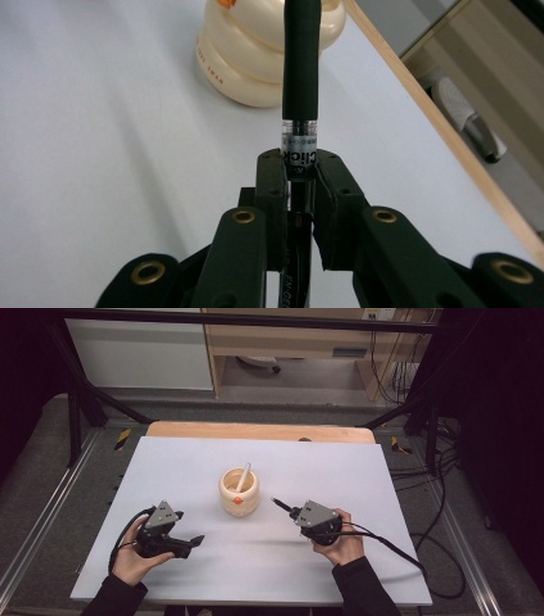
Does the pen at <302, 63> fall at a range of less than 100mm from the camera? yes
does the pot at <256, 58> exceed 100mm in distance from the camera yes
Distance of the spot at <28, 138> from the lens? Approximately 166mm.
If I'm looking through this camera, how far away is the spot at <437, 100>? Around 1721mm.
